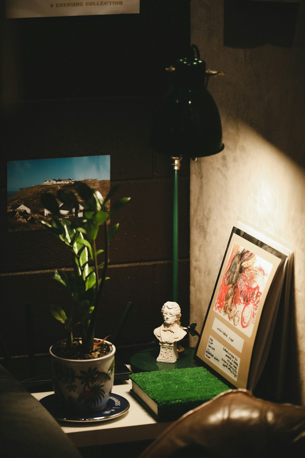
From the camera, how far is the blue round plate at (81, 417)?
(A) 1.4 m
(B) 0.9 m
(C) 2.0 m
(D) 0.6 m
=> (A) 1.4 m
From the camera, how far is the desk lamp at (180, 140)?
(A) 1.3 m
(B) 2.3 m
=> (A) 1.3 m
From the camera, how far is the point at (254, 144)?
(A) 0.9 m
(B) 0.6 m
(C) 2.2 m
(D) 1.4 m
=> (D) 1.4 m
